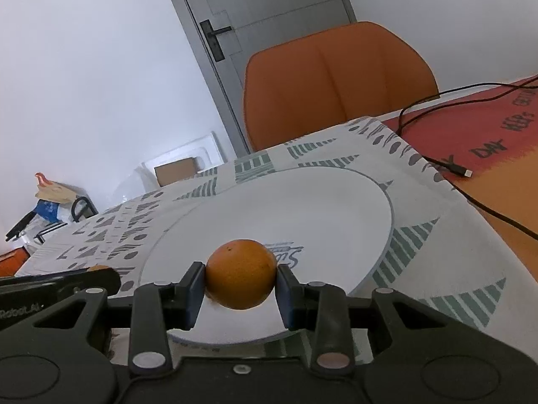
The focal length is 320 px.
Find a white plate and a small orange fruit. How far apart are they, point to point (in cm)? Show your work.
White plate: at (325, 221), depth ≈ 26.5 cm
Small orange fruit: at (241, 268), depth ≈ 12.4 cm
Gap across the image ≈ 7.2 cm
Depth gap = 26.5 - 12.4 = 14.1 cm
Total distance = sqrt(gap across the image^2 + depth gap^2) = sqrt(7.2^2 + 14.1^2) = 15.8 cm
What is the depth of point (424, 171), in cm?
25.8
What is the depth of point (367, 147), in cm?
37.5
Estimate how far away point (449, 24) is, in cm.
72.8
